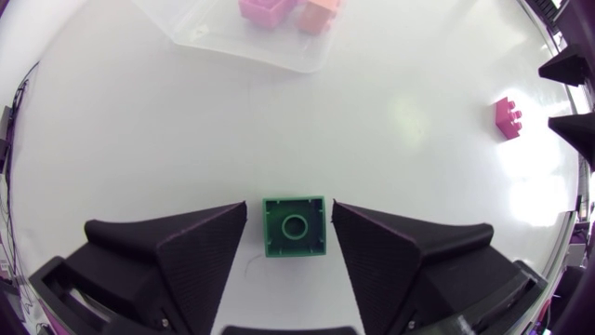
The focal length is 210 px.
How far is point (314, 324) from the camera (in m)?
0.11
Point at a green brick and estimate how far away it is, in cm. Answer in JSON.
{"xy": [294, 217], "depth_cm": 10.5}
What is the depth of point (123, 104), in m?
0.14
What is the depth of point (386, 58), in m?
0.14
